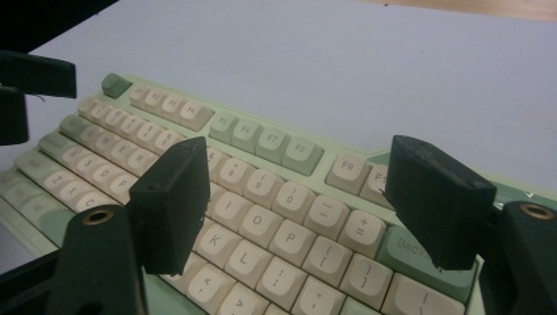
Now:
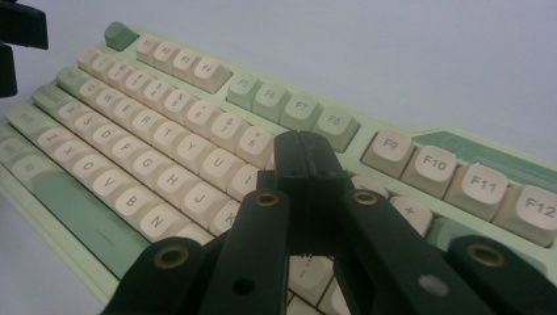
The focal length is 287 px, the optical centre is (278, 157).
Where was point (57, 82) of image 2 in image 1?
[60, 129]
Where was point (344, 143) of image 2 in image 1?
[310, 168]
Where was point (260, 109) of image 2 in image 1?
[238, 143]
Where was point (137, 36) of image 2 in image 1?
[130, 84]
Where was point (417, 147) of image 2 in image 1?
[372, 166]
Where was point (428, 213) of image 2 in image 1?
[381, 223]
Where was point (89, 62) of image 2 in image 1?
[89, 110]
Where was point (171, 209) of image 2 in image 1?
hidden
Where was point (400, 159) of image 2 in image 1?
[355, 178]
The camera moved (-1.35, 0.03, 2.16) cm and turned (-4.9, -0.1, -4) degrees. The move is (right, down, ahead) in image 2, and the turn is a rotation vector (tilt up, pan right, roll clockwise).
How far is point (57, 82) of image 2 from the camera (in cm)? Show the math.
In image 1: (60, 129)
Lens distortion: small
With the camera's turn undone = (60, 129) rotated by (4.9, 0.1, 4) degrees = (61, 89)
Disparity in y = 89 − 82 = 7 px, too small to triangulate
Depth by eye ≈ 19.5 cm
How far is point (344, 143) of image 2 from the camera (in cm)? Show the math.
In image 1: (310, 168)
Lens distortion: small
With the camera's turn undone = (310, 168) rotated by (4.9, 0.1, 4) degrees = (311, 146)
Disparity in x = 311 − 344 = -33 px
Pixels from centre = 311 − 278 = 33 px
Depth = (focal length × move right − pixels from centre × move ahead) / disparity = (287 × (-1.35) − 33 × 2.16) / (-33) = (-387.45 − 71.28) / (-33) = -458.73 / (-33) = 13.9 cm
